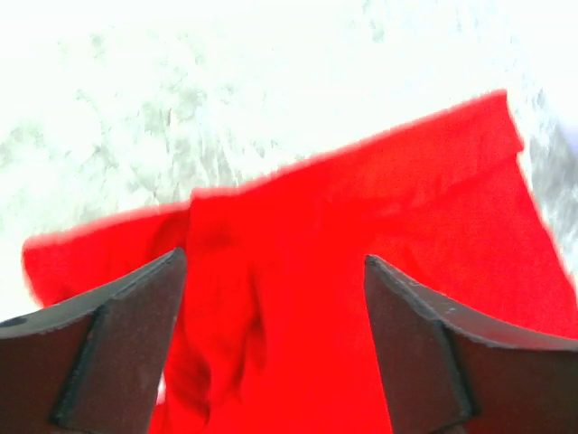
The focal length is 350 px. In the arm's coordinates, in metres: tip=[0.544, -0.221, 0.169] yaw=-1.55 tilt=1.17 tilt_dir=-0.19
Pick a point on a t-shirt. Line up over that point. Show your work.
T-shirt: at (361, 227)
Where the gripper would land: (198, 280)
Error right in the image ≈ 0.157 m
Error up in the image ≈ 0.060 m
Image right, in the arm's axes = (cos(yaw), sin(yaw)) = (cos(-1.55), sin(-1.55)) = (0.021, -1.000)
Image up, in the arm's axes = (-sin(yaw), cos(yaw)) = (1.000, 0.021)
Move = error right × image right + error up × image up = 0.157 × (0.021, -1.000) + 0.060 × (1.000, 0.021) = (0.063, -0.156) m
New position = tip + move = (0.544, -0.221) + (0.063, -0.156) = (0.607, -0.377) m
Distance to move = √(0.063² + (-0.156)²) = 0.168 m
Already lined up (within 0.02 m)? 0.168 ≥ 0.02, so no
